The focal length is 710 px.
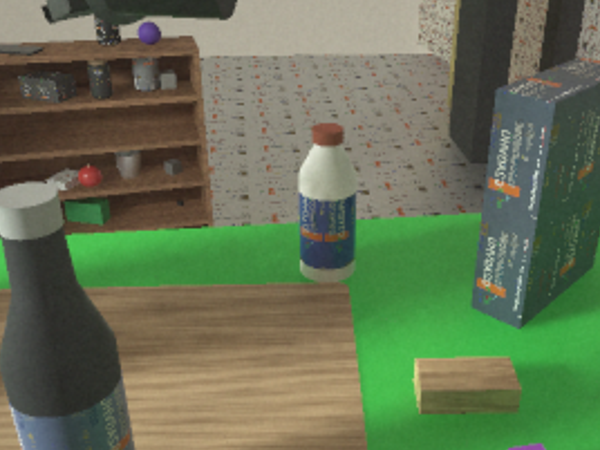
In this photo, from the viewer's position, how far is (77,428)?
0.395m

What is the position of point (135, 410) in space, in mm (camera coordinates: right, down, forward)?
(-124, 143, 558)

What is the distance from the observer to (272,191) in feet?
9.753

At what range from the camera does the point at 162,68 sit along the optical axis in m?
2.316

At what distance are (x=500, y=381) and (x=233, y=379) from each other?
0.707 ft

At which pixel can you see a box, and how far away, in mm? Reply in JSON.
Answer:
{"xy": [547, 184], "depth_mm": 576}

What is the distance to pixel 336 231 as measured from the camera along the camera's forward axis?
69.1 cm

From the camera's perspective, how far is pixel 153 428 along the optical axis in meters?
0.540

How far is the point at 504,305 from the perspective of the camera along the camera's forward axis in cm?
63.9

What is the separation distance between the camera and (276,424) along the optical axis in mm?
539

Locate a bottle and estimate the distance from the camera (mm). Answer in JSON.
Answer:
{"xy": [66, 386], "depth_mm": 381}

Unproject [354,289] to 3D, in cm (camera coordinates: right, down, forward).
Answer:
(5.7, 6.4, 70.5)

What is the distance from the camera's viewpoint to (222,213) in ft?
9.164
